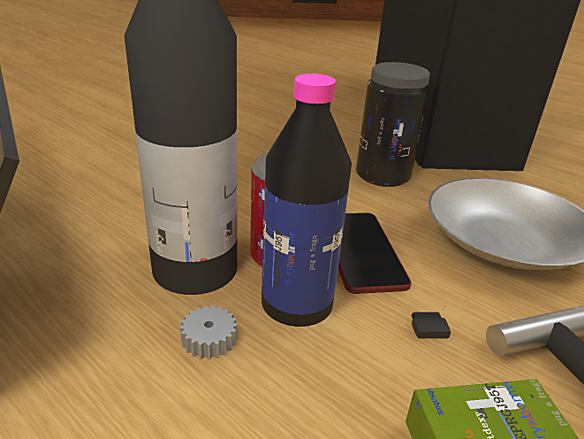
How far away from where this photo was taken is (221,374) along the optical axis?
0.406m

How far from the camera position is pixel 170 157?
1.342 feet

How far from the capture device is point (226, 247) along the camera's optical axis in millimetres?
479

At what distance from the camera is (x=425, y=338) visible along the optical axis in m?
0.455

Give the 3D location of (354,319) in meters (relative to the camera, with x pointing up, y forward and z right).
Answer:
(-0.093, 0.472, 0.058)

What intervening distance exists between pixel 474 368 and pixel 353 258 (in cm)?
16.3

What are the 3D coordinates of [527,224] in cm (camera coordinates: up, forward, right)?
(-0.6, 62.6, 28.8)

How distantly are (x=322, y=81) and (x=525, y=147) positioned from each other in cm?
48.9

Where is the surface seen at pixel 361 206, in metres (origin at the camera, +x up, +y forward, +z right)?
(0.016, 0.649, 0.089)

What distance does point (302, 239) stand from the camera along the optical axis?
40.7 centimetres

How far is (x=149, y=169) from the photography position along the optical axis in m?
0.424

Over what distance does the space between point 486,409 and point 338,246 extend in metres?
0.165

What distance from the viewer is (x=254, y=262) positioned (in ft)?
1.759

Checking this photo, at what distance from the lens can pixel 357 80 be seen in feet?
3.645

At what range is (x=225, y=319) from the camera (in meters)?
0.437

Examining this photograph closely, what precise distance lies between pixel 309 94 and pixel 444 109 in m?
0.400
